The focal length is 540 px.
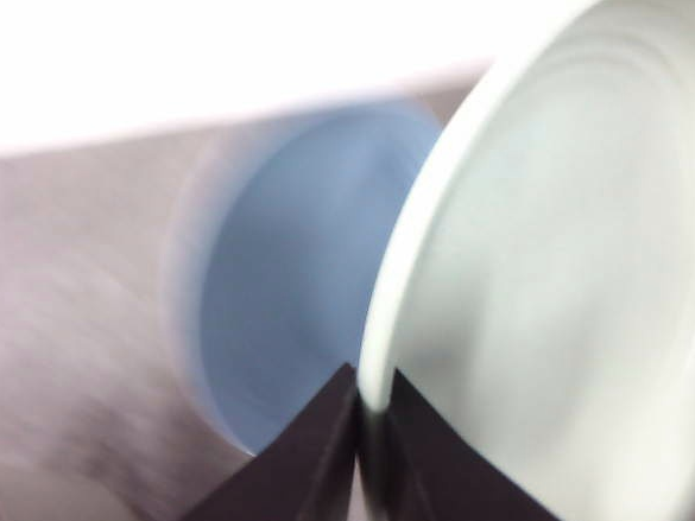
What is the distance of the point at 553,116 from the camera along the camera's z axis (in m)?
0.136

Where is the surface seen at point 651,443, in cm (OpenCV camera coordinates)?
(11.2, 6.8, 19.7)

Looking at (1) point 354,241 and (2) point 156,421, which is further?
(2) point 156,421

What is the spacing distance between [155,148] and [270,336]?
440 mm

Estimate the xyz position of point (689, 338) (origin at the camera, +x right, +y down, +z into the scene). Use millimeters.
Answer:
(131, 30, 203)

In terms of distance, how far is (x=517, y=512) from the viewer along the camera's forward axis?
69mm

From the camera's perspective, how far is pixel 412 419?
0.096 metres

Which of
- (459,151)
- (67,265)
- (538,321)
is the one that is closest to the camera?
(459,151)

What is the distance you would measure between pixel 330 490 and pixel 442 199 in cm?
5.2

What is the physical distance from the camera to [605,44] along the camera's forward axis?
13.2 cm

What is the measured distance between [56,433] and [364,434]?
0.492 metres

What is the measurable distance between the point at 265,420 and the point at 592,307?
188 millimetres

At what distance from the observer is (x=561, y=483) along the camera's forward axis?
0.578 feet

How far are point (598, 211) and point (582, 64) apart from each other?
48 mm

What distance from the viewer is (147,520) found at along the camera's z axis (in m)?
0.417

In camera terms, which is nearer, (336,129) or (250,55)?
(336,129)

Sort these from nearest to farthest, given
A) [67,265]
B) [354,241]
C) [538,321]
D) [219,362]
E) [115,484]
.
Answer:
[538,321], [219,362], [354,241], [115,484], [67,265]

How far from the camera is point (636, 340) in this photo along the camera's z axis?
0.619 feet

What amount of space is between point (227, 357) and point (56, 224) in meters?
0.500

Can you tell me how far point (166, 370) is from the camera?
1.576 ft

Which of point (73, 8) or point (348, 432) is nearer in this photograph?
point (348, 432)

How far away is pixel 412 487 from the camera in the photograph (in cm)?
7.9

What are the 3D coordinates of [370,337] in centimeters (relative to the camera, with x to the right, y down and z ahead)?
(0.4, 1.4, 10.0)
